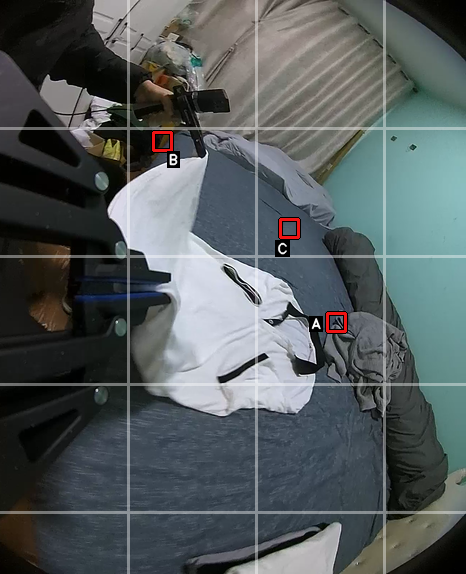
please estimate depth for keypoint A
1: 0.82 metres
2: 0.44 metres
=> 1
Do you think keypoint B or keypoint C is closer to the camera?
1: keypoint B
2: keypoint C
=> 2
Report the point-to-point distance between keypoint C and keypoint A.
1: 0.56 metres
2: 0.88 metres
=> 1
